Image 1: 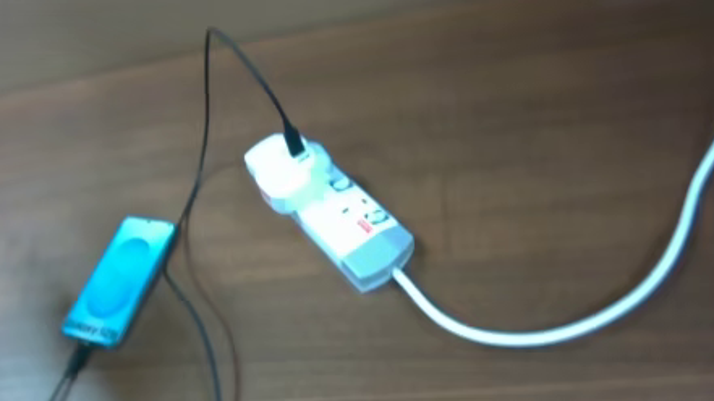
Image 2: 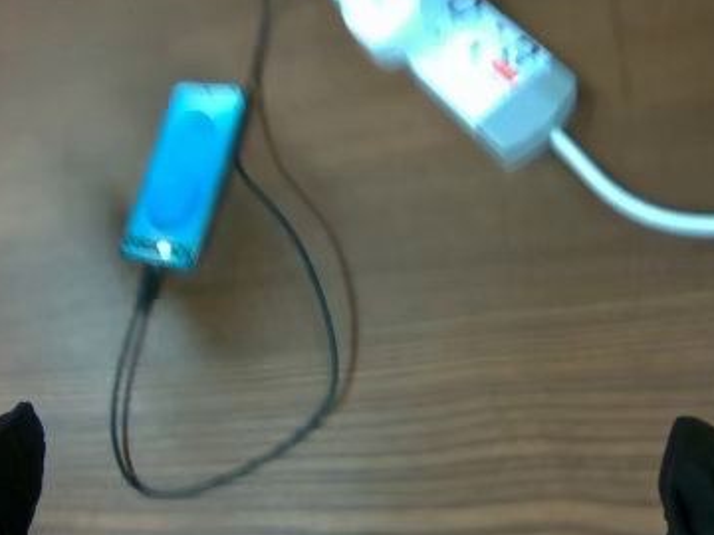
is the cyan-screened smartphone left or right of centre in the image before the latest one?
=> Left
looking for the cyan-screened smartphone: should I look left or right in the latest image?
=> Left
